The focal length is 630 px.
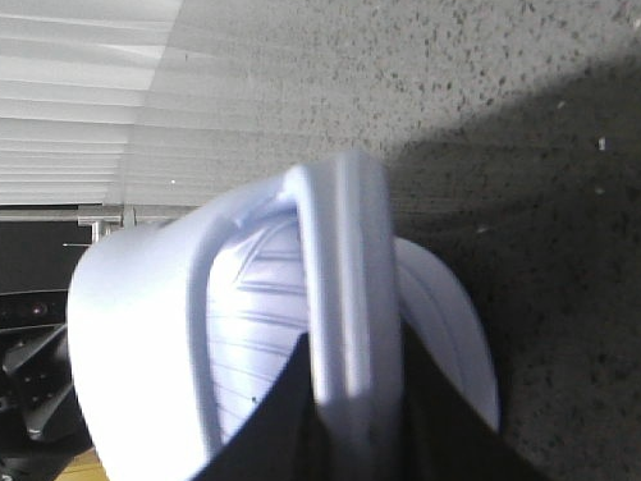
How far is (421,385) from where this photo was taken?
0.091 meters

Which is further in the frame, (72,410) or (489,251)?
(72,410)

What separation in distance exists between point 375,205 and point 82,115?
1.010m

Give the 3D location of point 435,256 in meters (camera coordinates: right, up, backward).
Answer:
(0.035, -0.005, -0.193)

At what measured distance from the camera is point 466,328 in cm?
17.6

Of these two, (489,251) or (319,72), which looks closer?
(489,251)

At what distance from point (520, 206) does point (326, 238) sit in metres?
0.083

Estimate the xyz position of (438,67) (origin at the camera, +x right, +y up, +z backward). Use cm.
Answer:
(3.8, 5.6, -20.0)

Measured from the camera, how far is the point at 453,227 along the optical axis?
7.58 inches

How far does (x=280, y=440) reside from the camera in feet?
0.261

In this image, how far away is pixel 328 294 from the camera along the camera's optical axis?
0.095 meters

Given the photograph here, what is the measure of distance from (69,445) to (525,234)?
0.982 ft

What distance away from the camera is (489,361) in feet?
0.567

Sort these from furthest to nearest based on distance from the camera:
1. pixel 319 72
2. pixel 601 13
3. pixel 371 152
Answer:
pixel 319 72, pixel 371 152, pixel 601 13

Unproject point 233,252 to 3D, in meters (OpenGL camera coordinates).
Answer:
(-0.020, -0.003, -0.143)

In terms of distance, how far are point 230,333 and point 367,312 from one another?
7.2cm

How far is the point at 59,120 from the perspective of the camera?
3.378 feet

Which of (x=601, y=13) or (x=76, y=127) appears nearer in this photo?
(x=601, y=13)

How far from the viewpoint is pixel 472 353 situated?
0.173 meters

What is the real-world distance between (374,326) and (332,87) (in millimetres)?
208

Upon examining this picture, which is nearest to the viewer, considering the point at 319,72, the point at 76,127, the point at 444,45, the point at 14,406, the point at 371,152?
the point at 444,45

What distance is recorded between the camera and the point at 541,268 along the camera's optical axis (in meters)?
0.156

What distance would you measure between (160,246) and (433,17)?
0.118m
